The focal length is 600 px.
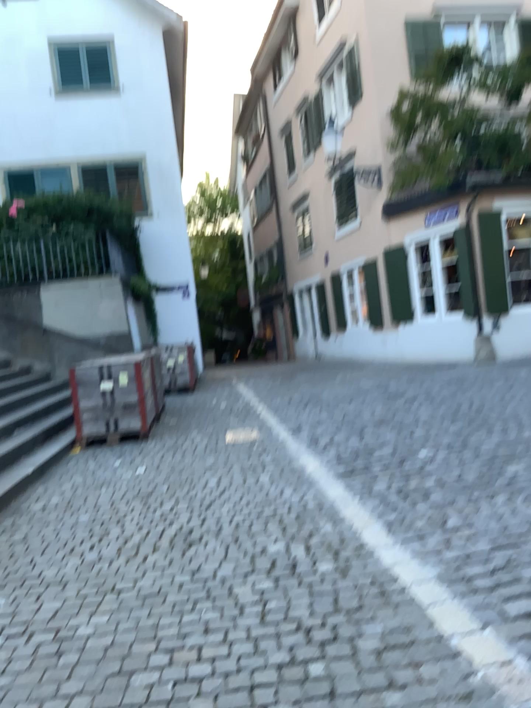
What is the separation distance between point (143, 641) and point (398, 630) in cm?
104

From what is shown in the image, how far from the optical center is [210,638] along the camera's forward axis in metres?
2.44

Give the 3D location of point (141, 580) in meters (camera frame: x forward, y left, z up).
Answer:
(3.07, 0.63, -1.21)

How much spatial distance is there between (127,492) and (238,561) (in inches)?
69.5

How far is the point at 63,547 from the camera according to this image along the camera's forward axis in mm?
3650

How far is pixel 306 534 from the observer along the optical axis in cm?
351

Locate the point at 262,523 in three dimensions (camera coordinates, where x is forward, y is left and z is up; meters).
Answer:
(3.78, 0.01, -1.12)

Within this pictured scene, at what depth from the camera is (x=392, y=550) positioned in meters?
3.12

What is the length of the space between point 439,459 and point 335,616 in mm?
2314

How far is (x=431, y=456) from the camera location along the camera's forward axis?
184 inches

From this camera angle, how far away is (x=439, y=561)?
9.56ft

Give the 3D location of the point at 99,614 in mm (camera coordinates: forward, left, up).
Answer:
(2750, 759, -1234)

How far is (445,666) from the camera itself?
2.11m

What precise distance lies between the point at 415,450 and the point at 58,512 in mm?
2829

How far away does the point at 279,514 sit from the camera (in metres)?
3.90

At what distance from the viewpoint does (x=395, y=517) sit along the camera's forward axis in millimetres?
3566
